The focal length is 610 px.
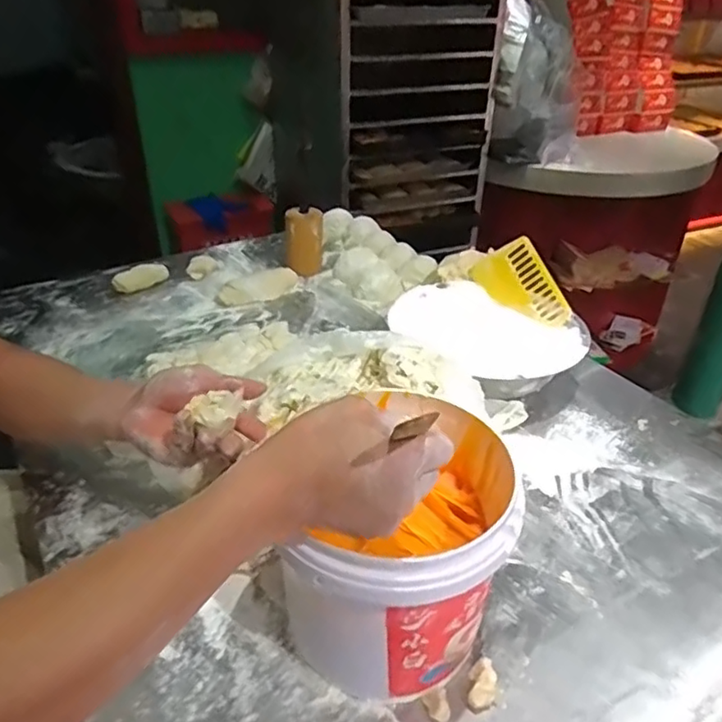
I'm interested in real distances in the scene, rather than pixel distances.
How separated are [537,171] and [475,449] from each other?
1574 millimetres

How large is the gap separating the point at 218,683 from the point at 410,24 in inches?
63.53

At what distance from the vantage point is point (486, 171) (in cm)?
194.7

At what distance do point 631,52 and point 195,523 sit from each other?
2.474 m

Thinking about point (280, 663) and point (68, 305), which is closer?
point (280, 663)

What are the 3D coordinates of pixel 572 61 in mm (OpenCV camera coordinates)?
(669, -950, 1948)

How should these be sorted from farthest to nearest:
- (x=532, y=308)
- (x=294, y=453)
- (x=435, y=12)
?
1. (x=435, y=12)
2. (x=532, y=308)
3. (x=294, y=453)

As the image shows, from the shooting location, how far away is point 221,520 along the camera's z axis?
0.358 meters

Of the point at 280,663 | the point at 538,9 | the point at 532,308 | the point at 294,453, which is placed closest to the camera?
the point at 294,453

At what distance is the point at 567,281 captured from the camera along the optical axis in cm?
207.6

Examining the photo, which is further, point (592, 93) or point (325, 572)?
point (592, 93)

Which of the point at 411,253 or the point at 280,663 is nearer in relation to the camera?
the point at 280,663

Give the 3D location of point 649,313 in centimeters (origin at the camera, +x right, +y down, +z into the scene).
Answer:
(114.4, -19.0, 243.8)

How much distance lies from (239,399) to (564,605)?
1.229 ft

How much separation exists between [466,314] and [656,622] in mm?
490

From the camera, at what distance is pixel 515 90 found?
1802 millimetres

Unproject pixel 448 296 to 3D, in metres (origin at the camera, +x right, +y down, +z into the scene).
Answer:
(0.140, -0.103, 0.985)

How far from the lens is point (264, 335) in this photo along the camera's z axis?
964mm

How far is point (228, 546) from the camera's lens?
1.194ft

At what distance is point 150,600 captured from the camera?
34.0cm

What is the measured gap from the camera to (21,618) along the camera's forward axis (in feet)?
1.024

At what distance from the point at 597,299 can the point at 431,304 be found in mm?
1663

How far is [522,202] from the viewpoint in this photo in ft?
6.491
